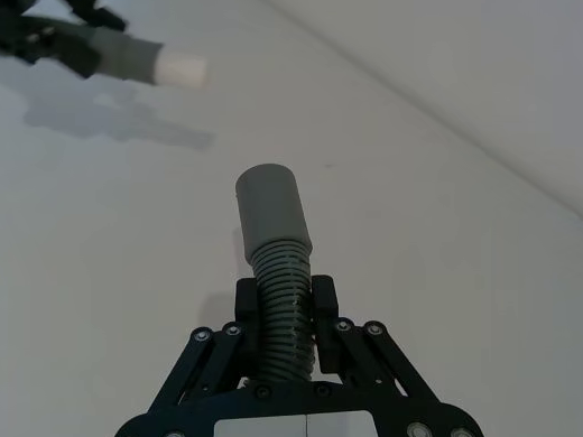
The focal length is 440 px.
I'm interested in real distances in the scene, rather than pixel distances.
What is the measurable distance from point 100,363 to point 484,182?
338 mm

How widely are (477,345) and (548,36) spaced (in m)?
0.306

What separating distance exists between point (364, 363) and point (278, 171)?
82 mm

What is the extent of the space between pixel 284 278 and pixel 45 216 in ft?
0.634

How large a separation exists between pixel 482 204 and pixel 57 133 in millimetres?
344

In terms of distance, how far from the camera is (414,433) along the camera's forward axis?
0.350 ft

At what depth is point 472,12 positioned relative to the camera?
0.440 m

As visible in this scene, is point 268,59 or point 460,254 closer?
point 460,254

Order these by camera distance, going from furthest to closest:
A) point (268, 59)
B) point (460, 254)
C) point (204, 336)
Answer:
point (268, 59)
point (460, 254)
point (204, 336)

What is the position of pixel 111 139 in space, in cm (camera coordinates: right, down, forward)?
(-13.9, -6.1, 33.1)

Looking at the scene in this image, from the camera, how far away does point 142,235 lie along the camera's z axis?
289 mm

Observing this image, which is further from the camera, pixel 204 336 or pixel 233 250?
pixel 233 250

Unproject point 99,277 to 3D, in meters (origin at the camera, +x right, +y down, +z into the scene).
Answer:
(-0.116, 0.036, 0.261)

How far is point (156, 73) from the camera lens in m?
0.235

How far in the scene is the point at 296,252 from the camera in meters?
0.168

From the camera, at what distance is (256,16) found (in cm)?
51.1

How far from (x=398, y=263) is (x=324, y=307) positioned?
172 millimetres

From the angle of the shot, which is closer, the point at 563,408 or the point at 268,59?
the point at 563,408

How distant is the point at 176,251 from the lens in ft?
0.939

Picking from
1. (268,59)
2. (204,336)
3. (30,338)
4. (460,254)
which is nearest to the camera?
(204,336)

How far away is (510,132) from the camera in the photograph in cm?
47.5

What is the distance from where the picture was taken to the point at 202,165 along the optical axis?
0.342 meters

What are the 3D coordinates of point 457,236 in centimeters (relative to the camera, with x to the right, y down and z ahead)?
(12.6, 1.4, 34.2)
